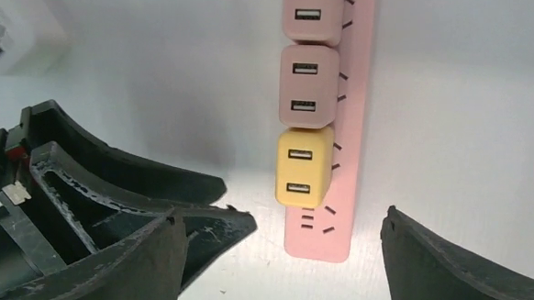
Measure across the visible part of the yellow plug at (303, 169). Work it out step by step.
True size ≈ 4.1 cm
Endpoints: (301, 207), (306, 129)
Apparent size = √((306 − 301)² + (207 − 129)²) = 78 px
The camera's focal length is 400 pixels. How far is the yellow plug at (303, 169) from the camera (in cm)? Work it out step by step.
Distance = focal length × true size ÷ apparent size = 400 × 4.1 ÷ 78 = 21.0 cm
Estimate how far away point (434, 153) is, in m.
0.260
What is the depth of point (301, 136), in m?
0.202
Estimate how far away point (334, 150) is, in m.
0.243
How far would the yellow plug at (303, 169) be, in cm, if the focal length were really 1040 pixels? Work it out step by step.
Distance = focal length × true size ÷ apparent size = 1040 × 4.1 ÷ 78 = 54.7 cm
